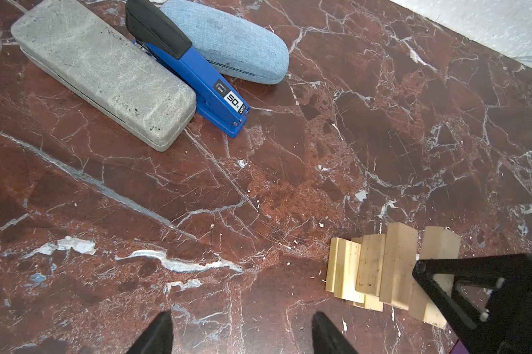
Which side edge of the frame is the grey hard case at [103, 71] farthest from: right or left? Right.
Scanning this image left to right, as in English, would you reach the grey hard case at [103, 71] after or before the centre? Before.
